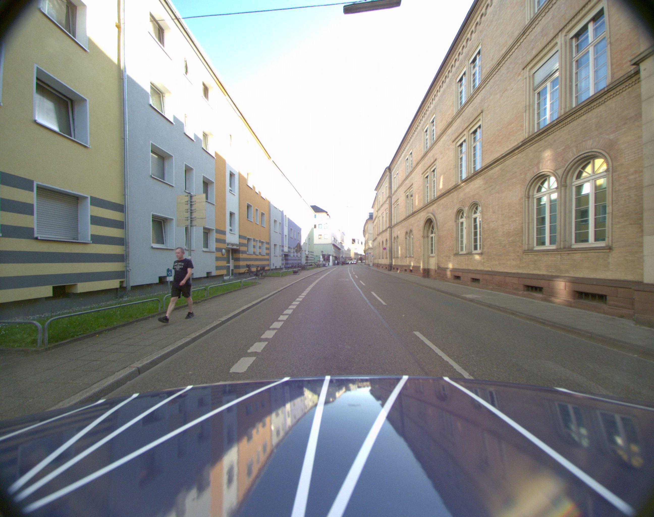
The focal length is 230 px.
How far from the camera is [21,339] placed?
13.8 feet

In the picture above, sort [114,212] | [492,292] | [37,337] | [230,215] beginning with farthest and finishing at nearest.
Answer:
[230,215] > [492,292] > [114,212] > [37,337]

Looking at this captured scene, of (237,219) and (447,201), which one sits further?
(237,219)

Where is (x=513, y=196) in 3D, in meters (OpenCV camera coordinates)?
(7.50, -2.63, 9.32)

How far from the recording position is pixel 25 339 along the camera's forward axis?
4.25 meters

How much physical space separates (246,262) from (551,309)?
17.3m

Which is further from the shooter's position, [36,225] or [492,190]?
[492,190]

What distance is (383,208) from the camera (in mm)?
35615

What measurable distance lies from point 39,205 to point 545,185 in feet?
50.5

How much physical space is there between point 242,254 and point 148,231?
332 inches

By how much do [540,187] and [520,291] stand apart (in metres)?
3.90

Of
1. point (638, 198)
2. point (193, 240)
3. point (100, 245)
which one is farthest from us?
point (193, 240)

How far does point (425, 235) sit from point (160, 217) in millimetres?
17961

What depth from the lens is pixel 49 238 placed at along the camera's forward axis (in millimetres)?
5956

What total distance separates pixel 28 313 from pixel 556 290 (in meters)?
14.4

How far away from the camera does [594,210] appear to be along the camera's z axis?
656 cm

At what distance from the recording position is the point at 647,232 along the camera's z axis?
495 cm

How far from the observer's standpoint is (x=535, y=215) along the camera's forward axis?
850cm

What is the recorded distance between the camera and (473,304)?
28.4ft

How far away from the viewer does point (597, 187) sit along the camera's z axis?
21.5 ft

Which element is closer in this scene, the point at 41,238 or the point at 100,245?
the point at 41,238

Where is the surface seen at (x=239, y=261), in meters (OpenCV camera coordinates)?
(-6.56, 0.05, 16.88)

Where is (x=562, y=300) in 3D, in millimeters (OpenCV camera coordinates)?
(7328, 1226, 7193)
